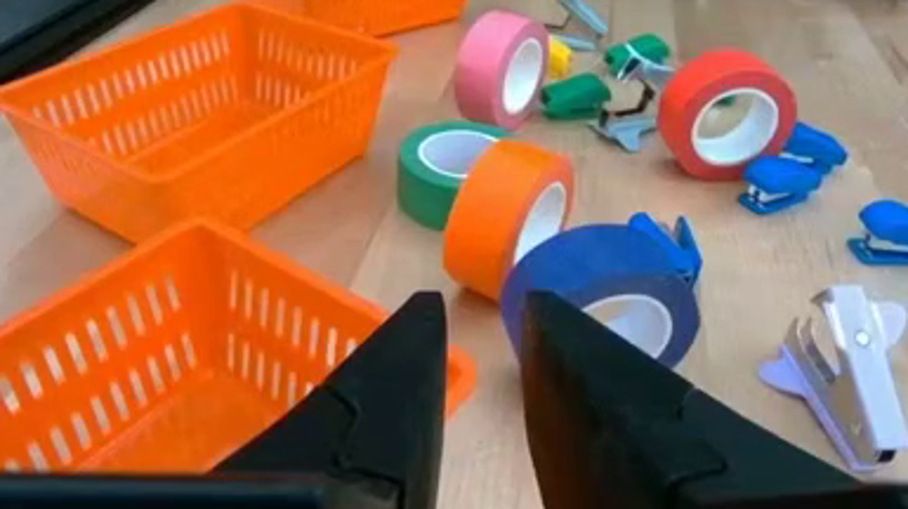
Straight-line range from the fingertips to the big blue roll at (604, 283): 0.133 metres.
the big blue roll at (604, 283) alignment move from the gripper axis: 0.050 metres to the right and 0.051 metres down.
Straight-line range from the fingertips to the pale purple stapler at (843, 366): 0.193 metres.
